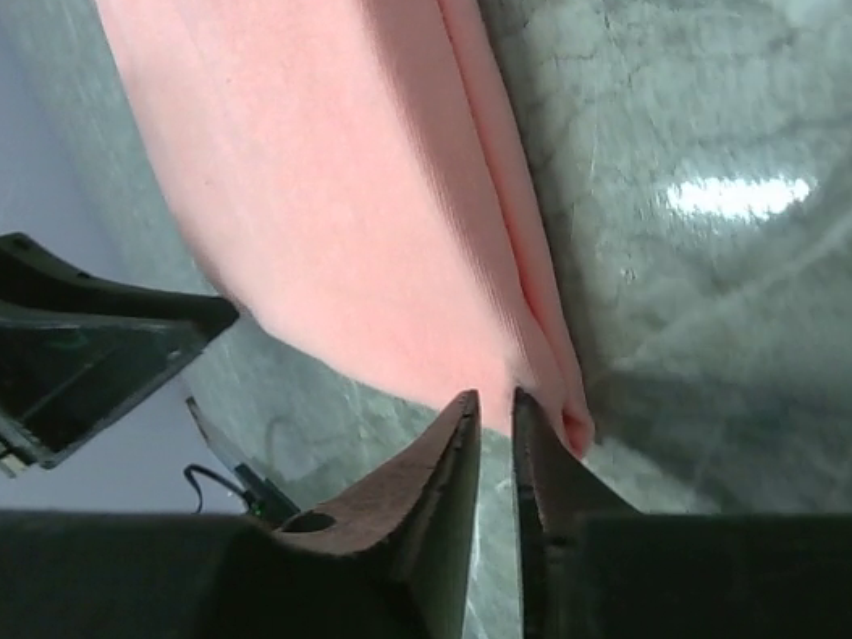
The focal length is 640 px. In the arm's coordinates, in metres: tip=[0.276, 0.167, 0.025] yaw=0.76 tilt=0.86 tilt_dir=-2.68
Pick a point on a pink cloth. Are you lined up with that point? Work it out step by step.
Pink cloth: pixel (316, 89)
Going straight down, the gripper lands at: (509, 398)
Error right in the picture: about -0.062 m
Error up in the picture: about 0.059 m
Picture right, in the arm's axes = (cos(yaw), sin(yaw)) = (cos(0.76), sin(0.76)) = (0.725, 0.689)
Picture up, in the arm's axes = (-sin(yaw), cos(yaw)) = (-0.689, 0.725)
Move = error right * picture right + error up * picture up = -0.062 * (0.725, 0.689) + 0.059 * (-0.689, 0.725) = (-0.086, 0.000) m
New position = tip + move = (0.276, 0.167) + (-0.086, 0.000) = (0.190, 0.167) m
Length of the move = sqrt((-0.086)^2 + 0.000^2) = 0.086 m
Lined up (within 0.02 m)? 0.086 >= 0.02, so no
